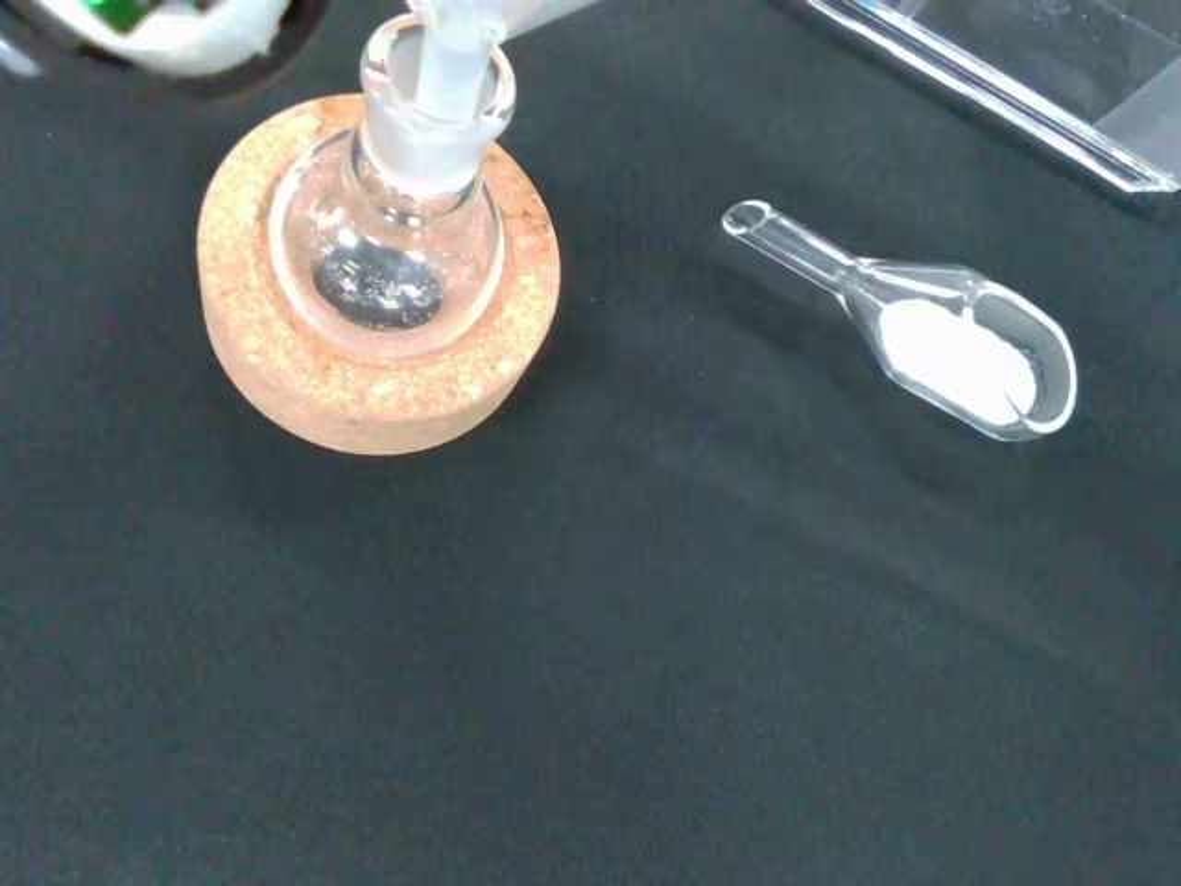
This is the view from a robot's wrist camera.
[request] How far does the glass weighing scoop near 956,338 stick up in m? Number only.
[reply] 0.023
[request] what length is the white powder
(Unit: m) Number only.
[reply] 0.050
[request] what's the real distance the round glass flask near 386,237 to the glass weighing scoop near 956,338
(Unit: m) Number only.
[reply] 0.161
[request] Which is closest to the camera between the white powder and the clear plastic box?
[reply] white powder
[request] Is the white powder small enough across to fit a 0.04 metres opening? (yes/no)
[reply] yes
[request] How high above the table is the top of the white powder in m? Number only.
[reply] 0.015
